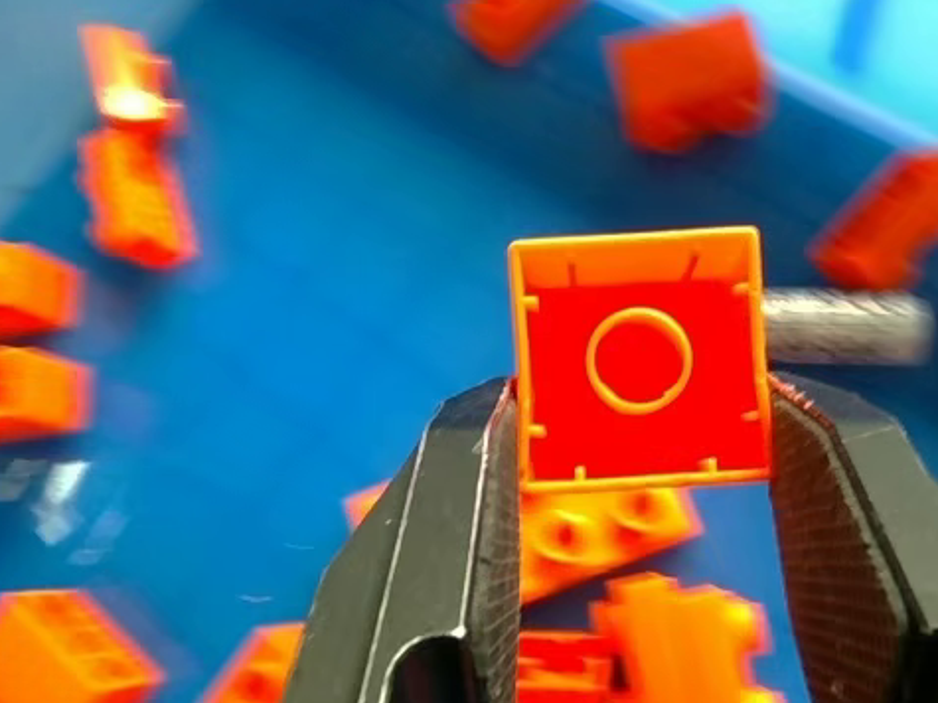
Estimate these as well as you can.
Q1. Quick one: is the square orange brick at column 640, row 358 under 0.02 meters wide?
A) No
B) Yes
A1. A)

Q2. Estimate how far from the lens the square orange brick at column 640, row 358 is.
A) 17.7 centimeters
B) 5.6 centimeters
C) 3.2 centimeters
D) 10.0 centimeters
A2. D)

